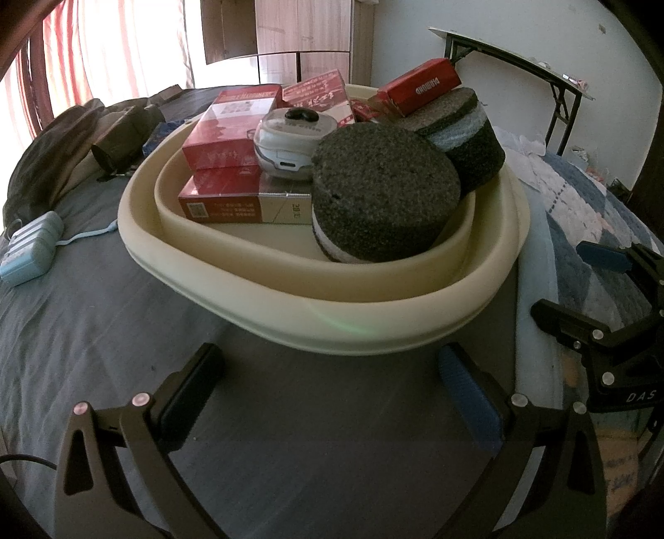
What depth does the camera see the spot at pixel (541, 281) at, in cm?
Its depth is about 13.8 cm.
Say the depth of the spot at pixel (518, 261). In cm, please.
About 15.0 cm from the camera.
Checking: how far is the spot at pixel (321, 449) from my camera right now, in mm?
Around 93 mm.
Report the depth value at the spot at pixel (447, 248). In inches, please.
About 3.6 in.
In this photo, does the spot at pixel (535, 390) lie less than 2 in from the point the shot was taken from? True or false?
false
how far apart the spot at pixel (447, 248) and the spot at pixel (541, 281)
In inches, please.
About 4.6 in.
